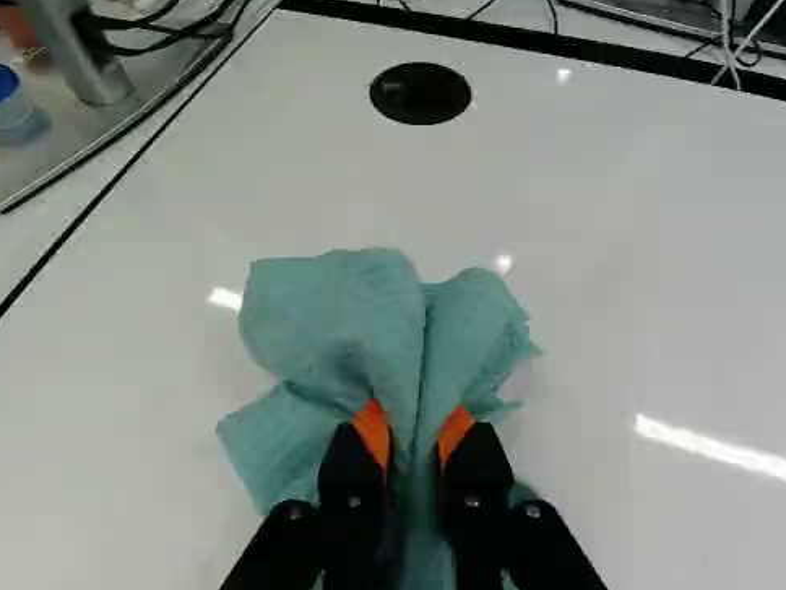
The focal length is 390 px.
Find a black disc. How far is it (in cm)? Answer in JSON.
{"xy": [416, 93], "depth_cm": 31.9}
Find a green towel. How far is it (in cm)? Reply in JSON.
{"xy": [387, 340], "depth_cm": 14.9}
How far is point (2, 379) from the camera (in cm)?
19.4
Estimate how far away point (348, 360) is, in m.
0.158
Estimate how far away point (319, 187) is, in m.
0.263
